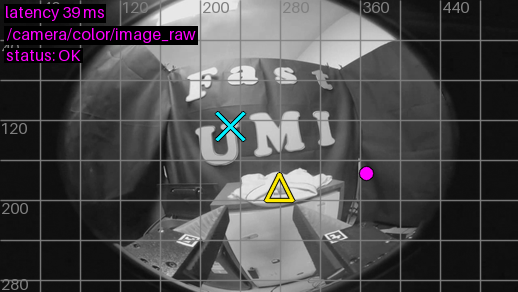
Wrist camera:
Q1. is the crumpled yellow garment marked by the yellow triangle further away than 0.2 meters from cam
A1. Yes.

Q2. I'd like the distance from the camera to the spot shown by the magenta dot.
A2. 0.892 meters.

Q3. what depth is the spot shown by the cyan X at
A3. 0.803 meters.

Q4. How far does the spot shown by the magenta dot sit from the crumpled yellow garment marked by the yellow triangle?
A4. 1.042 meters.

